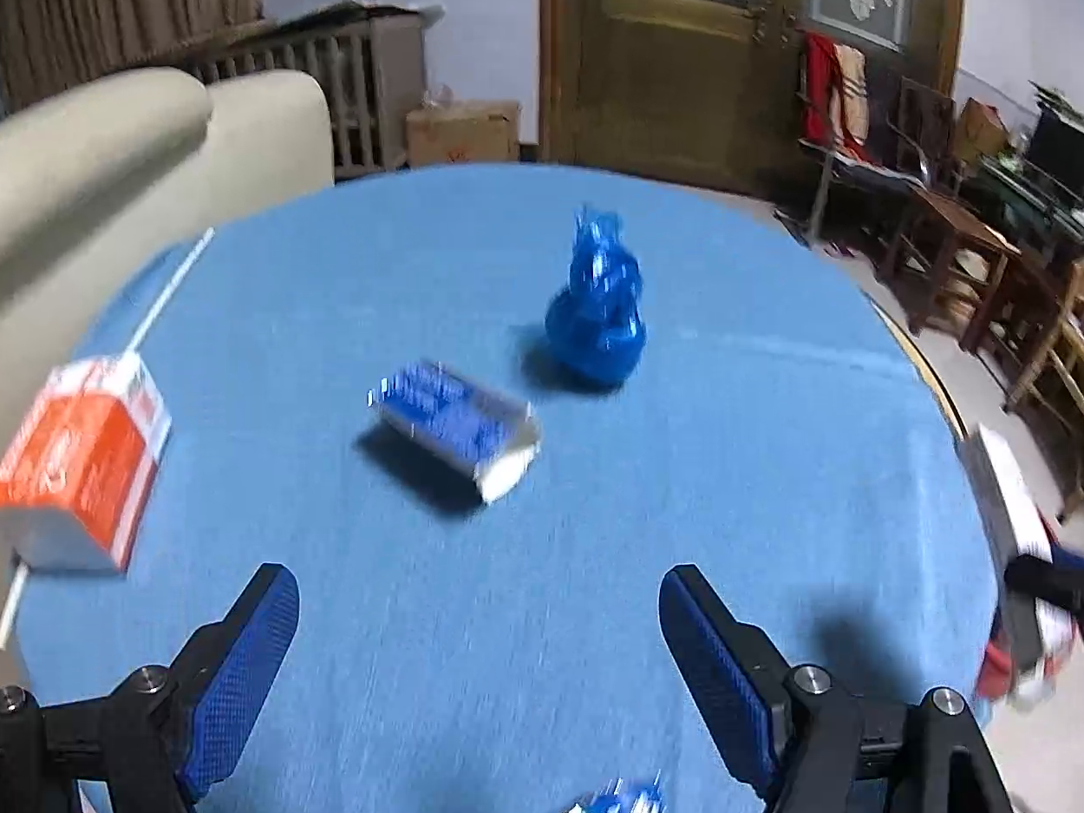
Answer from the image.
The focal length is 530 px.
Q: what depth is the white stick near (188, 262) at
A: It's about 538 mm away.
Q: How much does the blue foil carton near (486, 434) measure along its longest side?
A: 95 mm, roughly.
